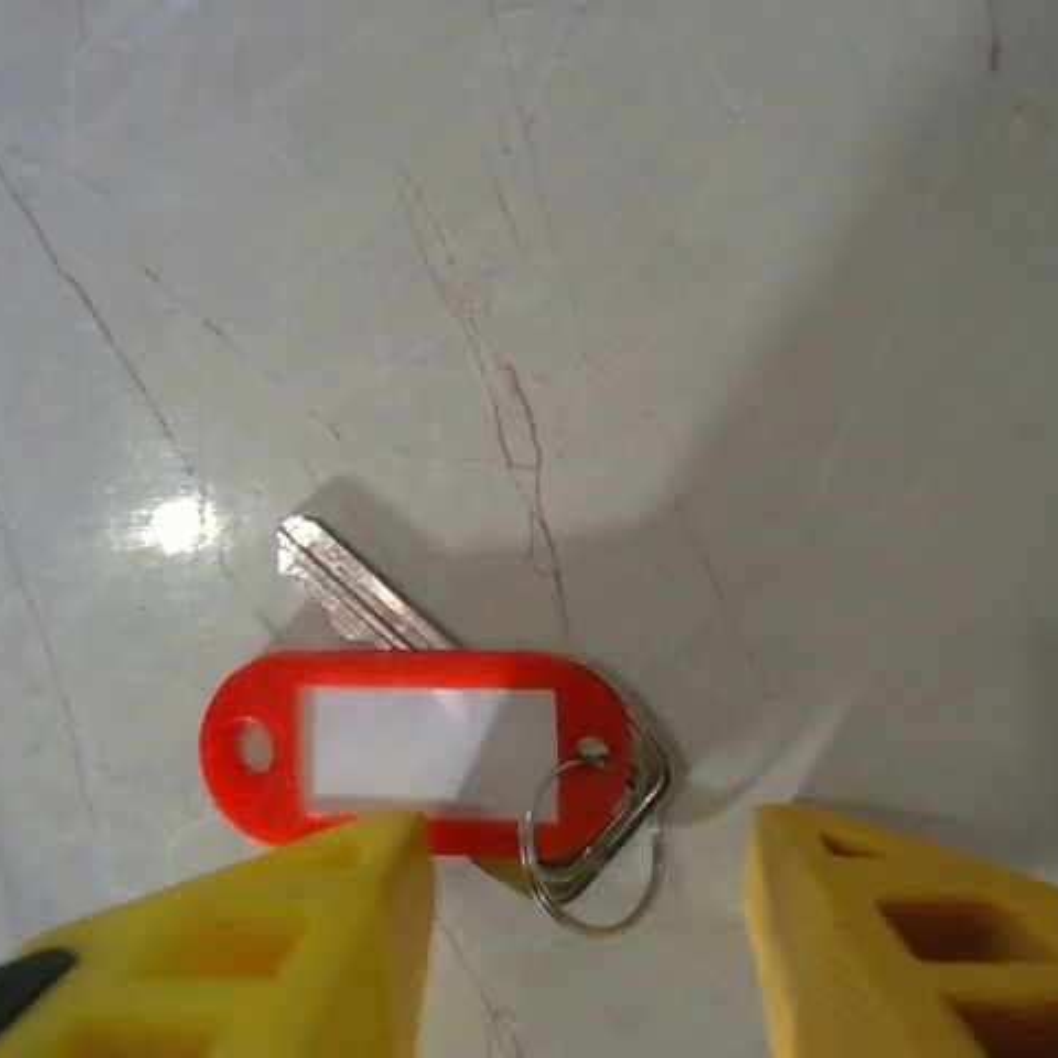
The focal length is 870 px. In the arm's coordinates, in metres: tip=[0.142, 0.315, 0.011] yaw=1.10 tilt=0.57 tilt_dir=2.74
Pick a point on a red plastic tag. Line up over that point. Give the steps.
Red plastic tag: at (411, 750)
Spot straight below the gripper: (590, 855)
Gap right in the picture ≈ -0.020 m
Gap up in the picture ≈ 0.011 m
Picture right, in the arm's axes = (cos(yaw), sin(yaw)) = (cos(1.10), sin(1.10)) = (0.454, 0.891)
Picture up, in the arm's axes = (-sin(yaw), cos(yaw)) = (-0.891, 0.454)
Move = gap right × picture right + gap up × picture up = -0.020 × (0.454, 0.891) + 0.011 × (-0.891, 0.454) = (-0.019, -0.013) m
Goal = tip + move = (0.142, 0.315) + (-0.019, -0.013) = (0.123, 0.302) m
Distance to move = √((-0.019)² + (-0.013)²) = 0.023 m
Lined up to begin with (within 0.02 m)? 0.023 ≥ 0.02, so no
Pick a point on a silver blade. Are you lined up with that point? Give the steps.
Silver blade: at (351, 580)
Spot straight below the gripper: (590, 855)
Gap right in the picture ≈ -0.028 m
Gap up in the picture ≈ 0.031 m
Picture right, in the arm's axes = (cos(yaw), sin(yaw)) = (cos(1.10), sin(1.10)) = (0.454, 0.891)
Picture up, in the arm's axes = (-sin(yaw), cos(yaw)) = (-0.891, 0.454)
Move = gap right × picture right + gap up × picture up = -0.028 × (0.454, 0.891) + 0.031 × (-0.891, 0.454) = (-0.040, -0.011) m
Goal = tip + move = (0.142, 0.315) + (-0.040, -0.011) = (0.102, 0.304) m
Distance to move = √((-0.040)² + (-0.011)²) = 0.041 m
Lined up (within 0.02 m)? 0.041 ≥ 0.02, so no
